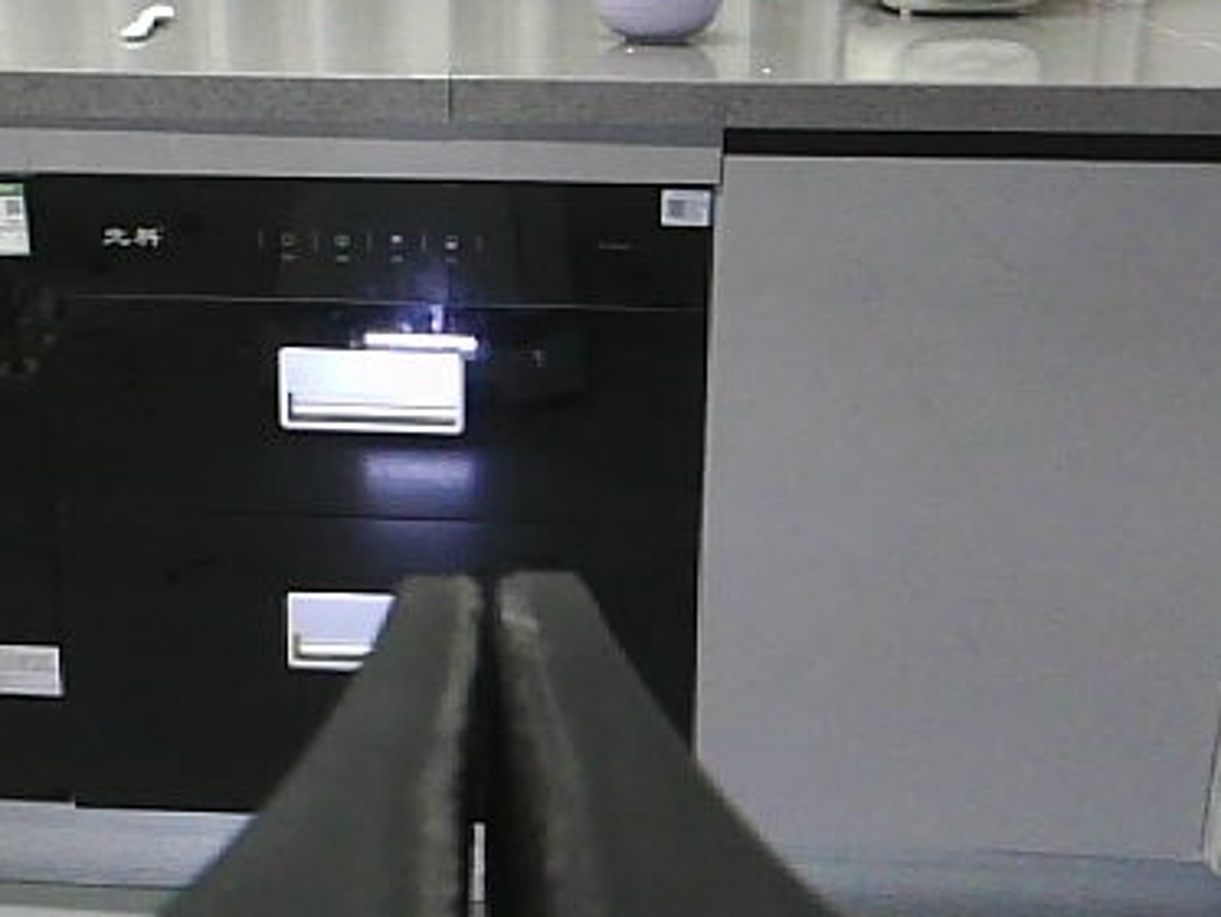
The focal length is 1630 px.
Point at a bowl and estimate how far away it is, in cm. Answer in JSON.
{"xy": [649, 4], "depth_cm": 149.2}
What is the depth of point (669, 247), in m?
1.385
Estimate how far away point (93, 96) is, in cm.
136.5
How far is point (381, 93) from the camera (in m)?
1.346
